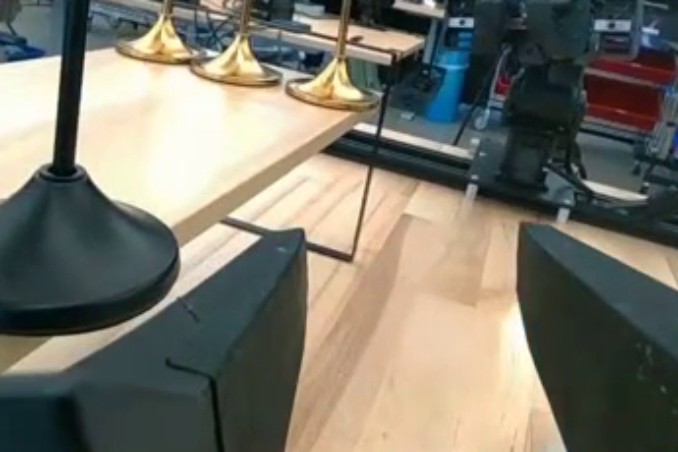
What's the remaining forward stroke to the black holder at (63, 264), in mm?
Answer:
Still 46 millimetres.
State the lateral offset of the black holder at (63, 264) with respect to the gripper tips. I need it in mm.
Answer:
Probably 87 millimetres left.
